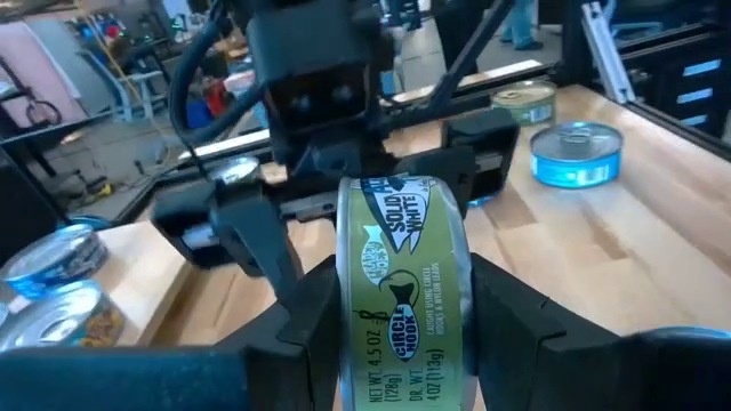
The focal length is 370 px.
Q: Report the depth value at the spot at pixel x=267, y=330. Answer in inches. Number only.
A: 2.5
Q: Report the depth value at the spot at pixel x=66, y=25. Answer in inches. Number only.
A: 138.6
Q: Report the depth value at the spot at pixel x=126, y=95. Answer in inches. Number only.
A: 148.1
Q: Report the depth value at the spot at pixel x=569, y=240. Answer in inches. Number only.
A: 12.3
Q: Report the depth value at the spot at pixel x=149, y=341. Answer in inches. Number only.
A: 11.5
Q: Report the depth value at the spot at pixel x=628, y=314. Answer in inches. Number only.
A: 9.6
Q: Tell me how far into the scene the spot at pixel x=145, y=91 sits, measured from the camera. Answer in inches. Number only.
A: 151.9
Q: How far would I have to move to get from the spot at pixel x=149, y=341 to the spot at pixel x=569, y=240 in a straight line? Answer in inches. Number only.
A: 14.0
